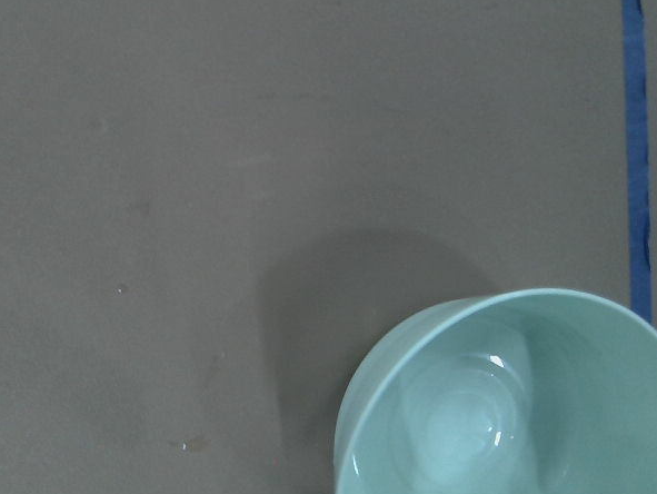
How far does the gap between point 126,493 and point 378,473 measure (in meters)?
0.09

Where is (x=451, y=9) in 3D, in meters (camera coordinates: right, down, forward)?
(0.044, -0.085, 0.184)

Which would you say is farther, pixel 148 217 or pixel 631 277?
pixel 631 277

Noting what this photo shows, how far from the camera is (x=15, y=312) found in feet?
0.52

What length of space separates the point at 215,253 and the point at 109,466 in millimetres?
79

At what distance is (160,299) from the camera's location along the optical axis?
0.17 m

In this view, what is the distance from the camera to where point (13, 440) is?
0.532 feet

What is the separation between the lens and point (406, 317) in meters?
0.19

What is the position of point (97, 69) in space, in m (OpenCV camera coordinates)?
(-0.072, -0.055, 0.159)

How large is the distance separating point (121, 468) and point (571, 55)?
0.719ft

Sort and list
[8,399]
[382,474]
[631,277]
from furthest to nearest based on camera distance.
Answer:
[631,277] → [382,474] → [8,399]

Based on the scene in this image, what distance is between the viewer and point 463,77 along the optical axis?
18.7 cm

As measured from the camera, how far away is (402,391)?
7.20 inches

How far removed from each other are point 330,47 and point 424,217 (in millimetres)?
68

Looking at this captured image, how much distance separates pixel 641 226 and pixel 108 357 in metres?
0.21

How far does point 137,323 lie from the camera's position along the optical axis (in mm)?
168

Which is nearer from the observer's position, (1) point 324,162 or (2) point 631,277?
(1) point 324,162

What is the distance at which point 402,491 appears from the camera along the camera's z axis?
185 millimetres

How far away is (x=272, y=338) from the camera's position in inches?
7.03

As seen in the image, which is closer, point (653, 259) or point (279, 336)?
point (279, 336)

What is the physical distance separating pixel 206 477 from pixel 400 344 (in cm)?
8.2

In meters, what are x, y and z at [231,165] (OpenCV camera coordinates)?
(-0.032, -0.027, 0.171)

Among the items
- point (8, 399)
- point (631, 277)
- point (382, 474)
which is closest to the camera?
point (8, 399)
